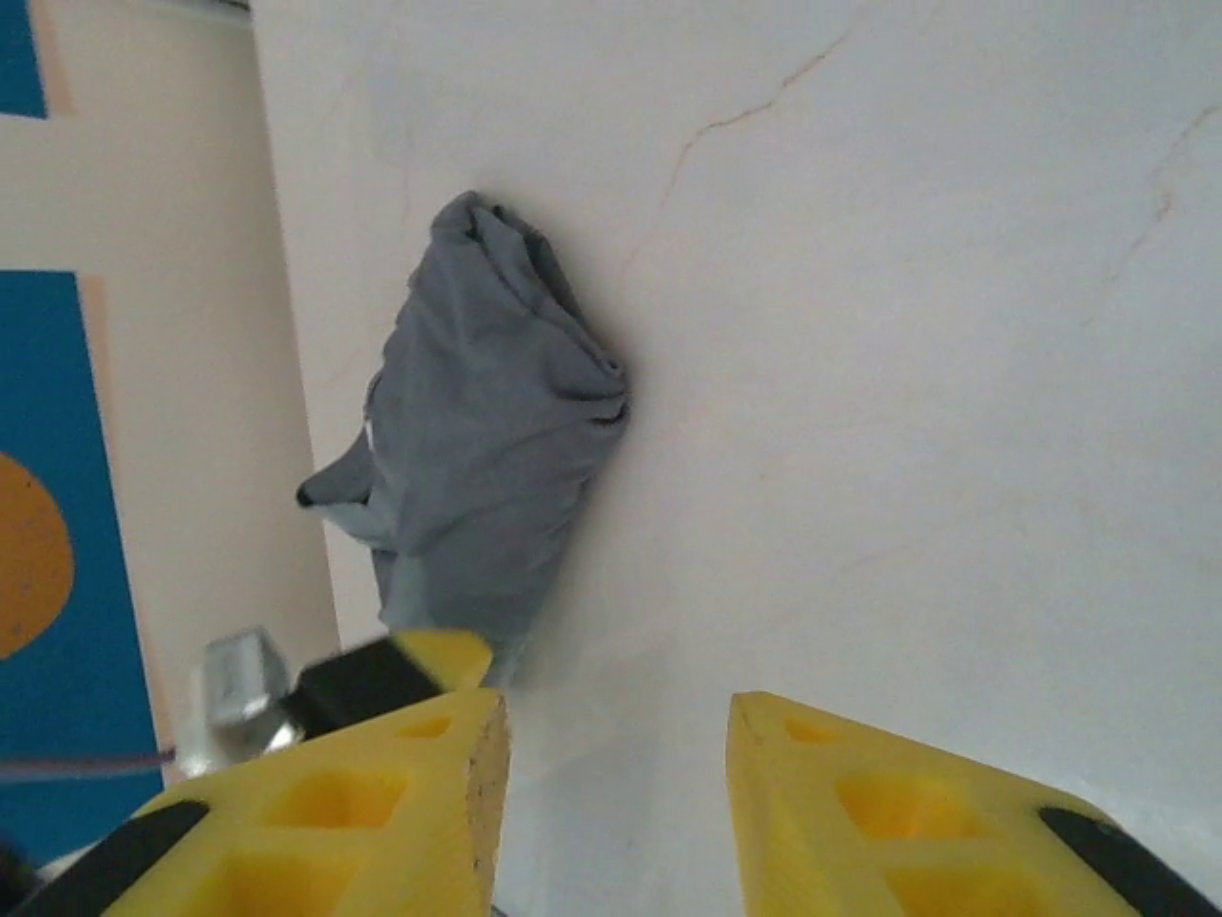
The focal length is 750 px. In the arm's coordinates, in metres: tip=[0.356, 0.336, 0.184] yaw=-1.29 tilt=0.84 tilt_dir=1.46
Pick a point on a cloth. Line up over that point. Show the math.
Cloth: at (499, 400)
Spot straight below the gripper: (1052, 507)
Gap right in the image ≈ -0.188 m
Gap up in the image ≈ 0.019 m
Image right, in the arm's axes = (cos(yaw), sin(yaw)) = (cos(-1.29), sin(-1.29)) = (0.277, -0.961)
Image up, in the arm's axes = (-sin(yaw), cos(yaw)) = (0.961, 0.277)
Move = gap right · image right + gap up · image up = -0.188 · (0.277, -0.961) + 0.019 · (0.961, 0.277) = (-0.034, 0.186) m
New position = tip + move = (0.356, 0.336) + (-0.034, 0.186) = (0.322, 0.522) m
Distance to move = √((-0.034)² + 0.186²) = 0.189 m
Lined up to begin with (within 0.02 m)? 0.189 ≥ 0.02, so no
